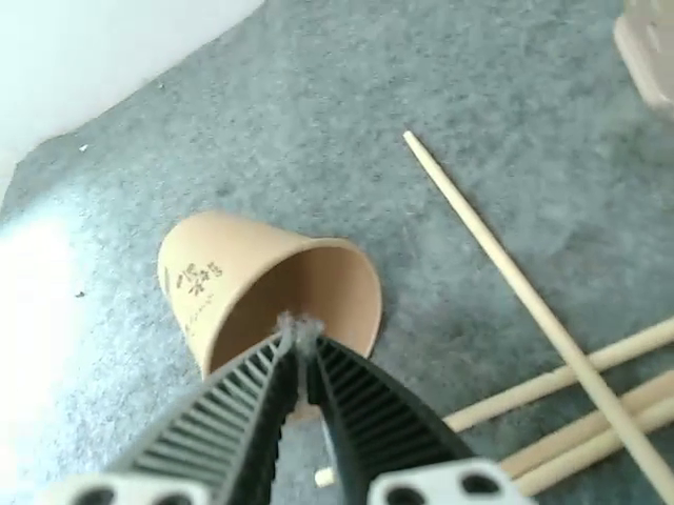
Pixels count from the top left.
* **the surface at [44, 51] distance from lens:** 43 centimetres
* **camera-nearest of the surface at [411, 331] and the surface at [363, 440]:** the surface at [363, 440]
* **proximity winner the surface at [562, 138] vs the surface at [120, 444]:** the surface at [562, 138]
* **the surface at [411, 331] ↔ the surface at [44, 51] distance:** 43 centimetres
